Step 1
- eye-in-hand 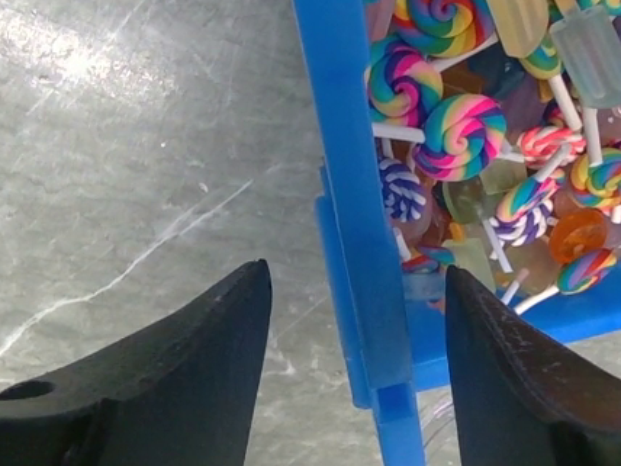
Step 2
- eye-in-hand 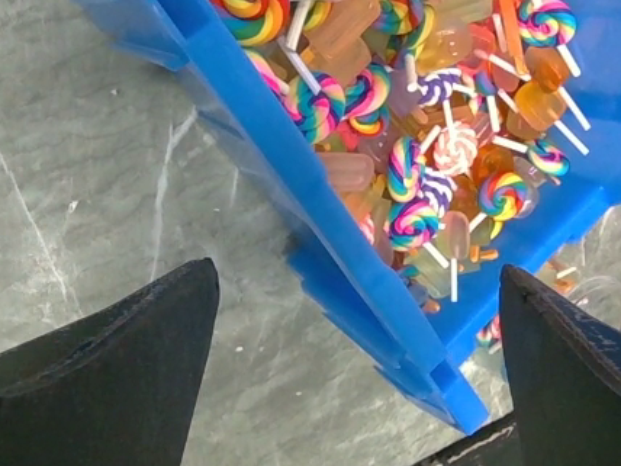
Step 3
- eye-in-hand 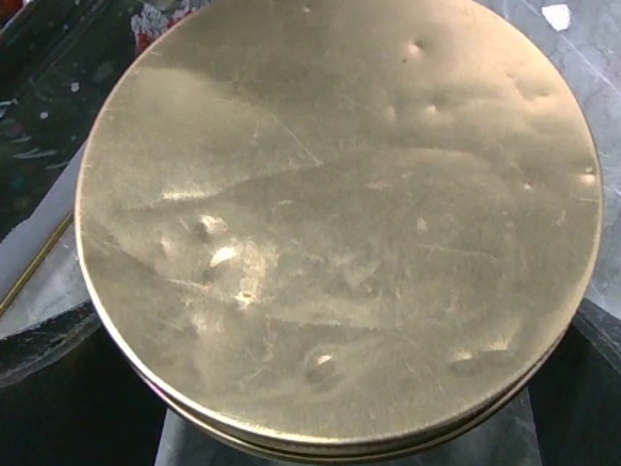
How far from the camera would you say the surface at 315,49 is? 0.106 m.
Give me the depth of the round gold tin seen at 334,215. 0.094 m.
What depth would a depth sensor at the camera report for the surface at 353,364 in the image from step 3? 0.086 m.
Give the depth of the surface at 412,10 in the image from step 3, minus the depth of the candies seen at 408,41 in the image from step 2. -0.118 m.
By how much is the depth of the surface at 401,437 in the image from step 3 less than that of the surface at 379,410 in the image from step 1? 0.075 m.
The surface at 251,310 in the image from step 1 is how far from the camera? 0.129 m.
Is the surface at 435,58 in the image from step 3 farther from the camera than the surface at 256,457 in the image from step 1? No.
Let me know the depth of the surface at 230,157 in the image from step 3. 0.100 m.
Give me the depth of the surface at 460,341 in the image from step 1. 0.116 m.
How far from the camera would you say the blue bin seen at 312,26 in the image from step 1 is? 0.102 m.
